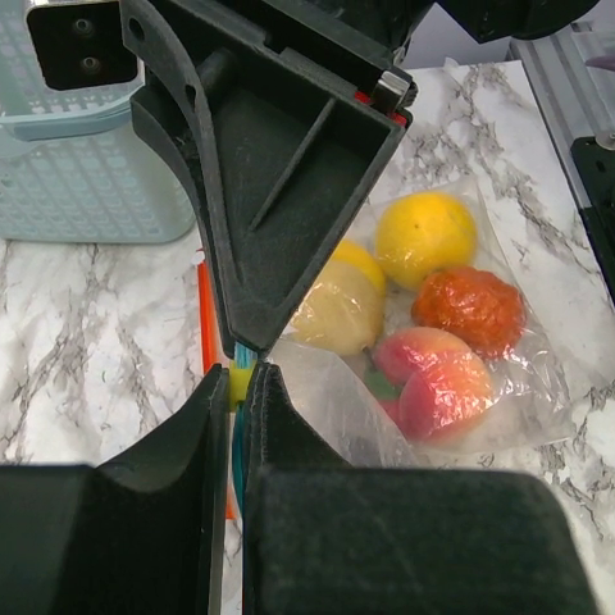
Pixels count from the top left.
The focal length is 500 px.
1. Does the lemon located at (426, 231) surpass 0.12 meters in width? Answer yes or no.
no
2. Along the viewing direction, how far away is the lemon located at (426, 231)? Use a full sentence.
The lemon located at (426, 231) appears at a camera distance of 0.383 meters.
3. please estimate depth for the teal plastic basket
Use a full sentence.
From where the picture was taken, the teal plastic basket is about 0.406 meters away.
